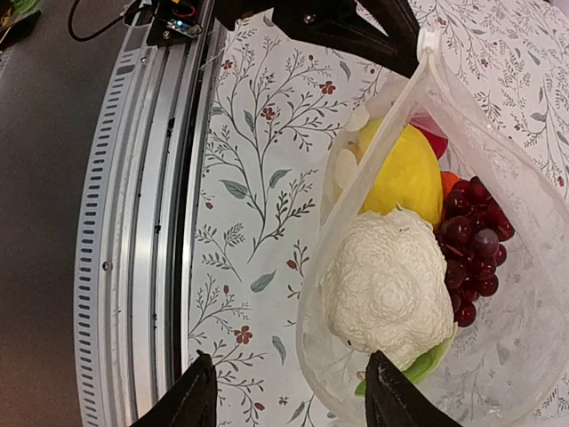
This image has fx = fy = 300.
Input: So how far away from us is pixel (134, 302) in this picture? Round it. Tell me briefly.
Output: Pixel (134, 302) is at a depth of 0.29 meters.
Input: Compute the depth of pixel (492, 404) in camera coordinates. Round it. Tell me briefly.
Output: Pixel (492, 404) appears at a camera distance of 0.25 meters.
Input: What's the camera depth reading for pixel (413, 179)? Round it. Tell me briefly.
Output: From where the picture was taken, pixel (413, 179) is about 0.19 meters away.
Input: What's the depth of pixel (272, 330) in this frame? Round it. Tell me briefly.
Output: Pixel (272, 330) appears at a camera distance of 0.28 meters.
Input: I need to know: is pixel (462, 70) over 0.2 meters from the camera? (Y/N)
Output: Y
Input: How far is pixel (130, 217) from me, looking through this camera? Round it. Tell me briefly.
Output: Relative to the camera, pixel (130, 217) sits at a depth of 0.31 meters.
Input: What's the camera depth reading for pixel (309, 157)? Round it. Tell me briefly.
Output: The z-distance from the camera to pixel (309, 157) is 0.32 meters.
